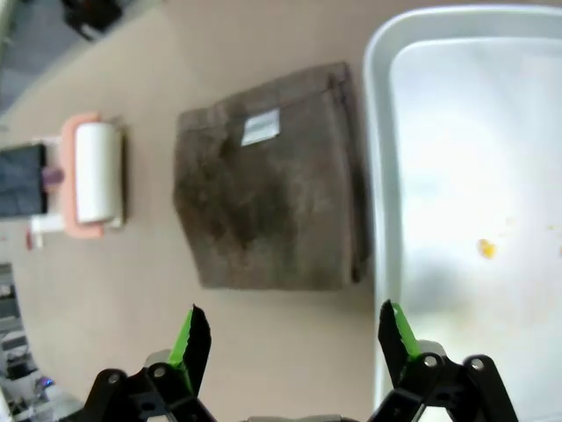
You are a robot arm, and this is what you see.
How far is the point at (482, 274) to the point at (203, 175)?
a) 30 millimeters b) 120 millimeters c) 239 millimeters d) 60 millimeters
c
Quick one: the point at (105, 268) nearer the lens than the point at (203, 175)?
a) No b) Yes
a
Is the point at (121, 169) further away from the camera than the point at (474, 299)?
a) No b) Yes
b
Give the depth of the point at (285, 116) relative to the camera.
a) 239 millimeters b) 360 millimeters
a
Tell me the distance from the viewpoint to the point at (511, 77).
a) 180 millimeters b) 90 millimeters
a
